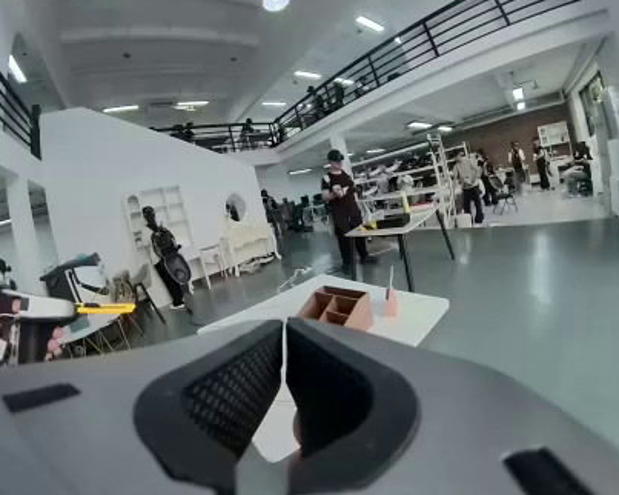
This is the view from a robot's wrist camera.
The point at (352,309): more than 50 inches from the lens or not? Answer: No.
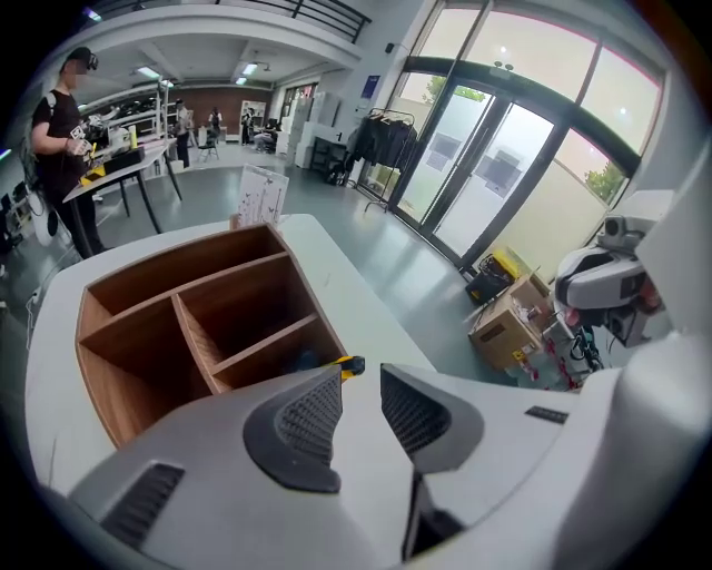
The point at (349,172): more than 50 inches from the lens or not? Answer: Yes.
